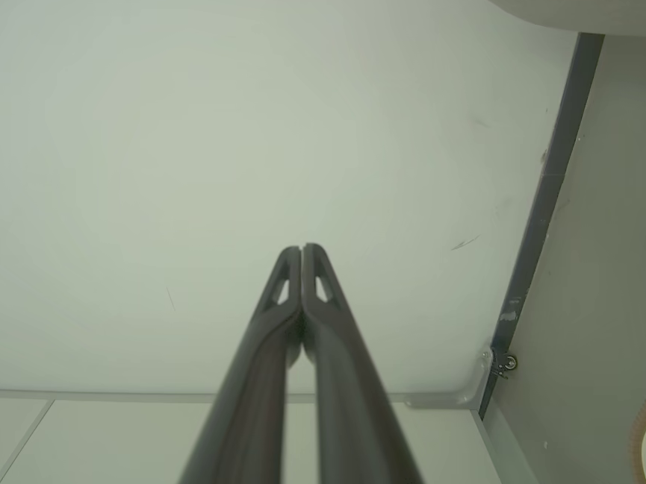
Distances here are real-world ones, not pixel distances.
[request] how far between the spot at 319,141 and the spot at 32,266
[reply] Estimated: 74.2 cm.
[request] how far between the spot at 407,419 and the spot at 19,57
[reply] Estimated: 121.6 cm.
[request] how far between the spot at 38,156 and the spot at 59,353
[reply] Estimated: 58.4 cm.
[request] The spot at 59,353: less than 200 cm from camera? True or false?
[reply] True
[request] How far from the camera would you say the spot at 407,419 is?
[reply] The depth is 103.6 cm.
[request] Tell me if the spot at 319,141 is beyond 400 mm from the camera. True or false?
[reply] True
